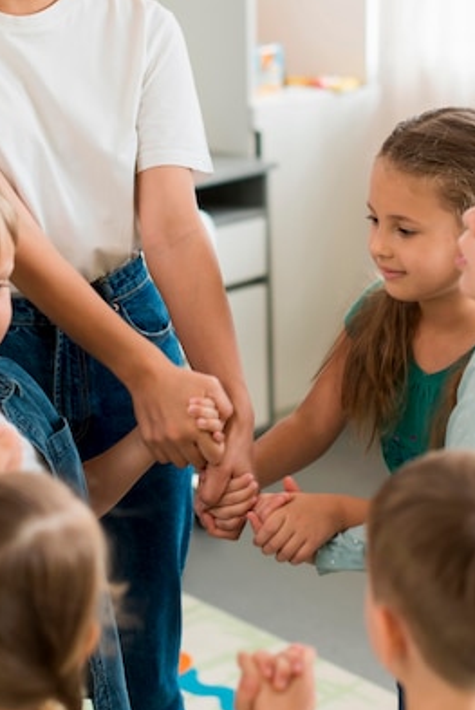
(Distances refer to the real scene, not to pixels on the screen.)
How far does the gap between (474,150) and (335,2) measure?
2.61 metres

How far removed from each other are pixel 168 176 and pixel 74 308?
26cm

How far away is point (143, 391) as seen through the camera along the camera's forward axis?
1691 millimetres

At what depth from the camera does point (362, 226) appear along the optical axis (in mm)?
4212

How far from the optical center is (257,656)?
3.77 feet

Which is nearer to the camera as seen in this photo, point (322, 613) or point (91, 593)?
point (91, 593)

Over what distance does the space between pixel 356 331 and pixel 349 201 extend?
2.49 metres

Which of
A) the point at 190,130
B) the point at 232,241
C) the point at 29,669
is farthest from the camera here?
the point at 232,241

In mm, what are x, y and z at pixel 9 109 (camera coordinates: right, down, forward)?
(-280, -302, 1702)

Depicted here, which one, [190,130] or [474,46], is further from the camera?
[474,46]

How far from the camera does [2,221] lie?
145cm

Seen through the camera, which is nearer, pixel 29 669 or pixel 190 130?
pixel 29 669

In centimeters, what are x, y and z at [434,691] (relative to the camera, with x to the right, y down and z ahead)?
(14, 25, 103)

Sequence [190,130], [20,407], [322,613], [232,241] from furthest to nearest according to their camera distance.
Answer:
[232,241]
[322,613]
[190,130]
[20,407]

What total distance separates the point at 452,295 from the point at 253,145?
89.1 inches

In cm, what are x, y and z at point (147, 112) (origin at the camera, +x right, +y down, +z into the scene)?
(-12, -32, 181)

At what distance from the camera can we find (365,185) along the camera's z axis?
421 centimetres

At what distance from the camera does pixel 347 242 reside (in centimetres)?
421

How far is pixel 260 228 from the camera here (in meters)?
3.88

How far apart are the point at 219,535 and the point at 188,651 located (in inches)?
51.3

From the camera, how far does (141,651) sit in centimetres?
193

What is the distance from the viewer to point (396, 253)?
165cm

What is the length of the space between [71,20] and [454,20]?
7.74 feet
